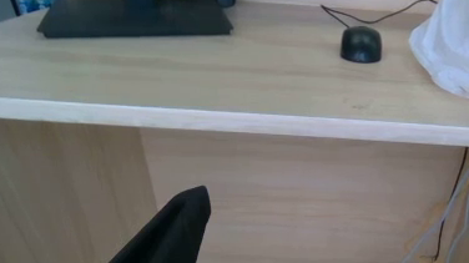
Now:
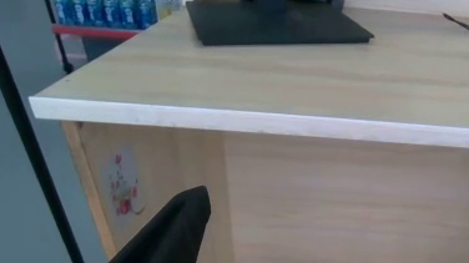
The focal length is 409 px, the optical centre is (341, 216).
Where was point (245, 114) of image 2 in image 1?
[17, 100]
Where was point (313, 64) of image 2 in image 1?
[147, 55]
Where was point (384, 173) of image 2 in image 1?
[304, 168]
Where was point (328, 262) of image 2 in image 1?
[261, 257]
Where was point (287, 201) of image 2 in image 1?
[211, 196]
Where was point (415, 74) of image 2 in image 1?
[248, 63]
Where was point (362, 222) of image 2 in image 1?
[289, 217]
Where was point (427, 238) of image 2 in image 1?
[356, 233]
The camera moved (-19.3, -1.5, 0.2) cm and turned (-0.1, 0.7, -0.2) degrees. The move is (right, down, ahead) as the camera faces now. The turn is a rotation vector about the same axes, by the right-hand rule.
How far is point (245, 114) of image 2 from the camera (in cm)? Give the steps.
Match in image 1: (17, 100)
Lens distortion: too large to triangulate
Depth ≈ 32.4 cm
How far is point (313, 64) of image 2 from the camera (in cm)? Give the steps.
Match in image 1: (147, 55)
Lens distortion: small
With the camera's turn undone = (147, 55) rotated by (0.1, -0.7, 0.2) degrees = (141, 53)
Parallax in x = 141 - 313 = -172 px
Pixels from centre = 141 - 341 = -200 px
Depth = (focal length · move right - pixels from centre · move ahead) / parallax = (409 · (-19.3) - (-200) · 0.2) / (-172) = (-7893.7 - (-40)) / (-172) = -7853.7 / (-172) = 45.7 cm
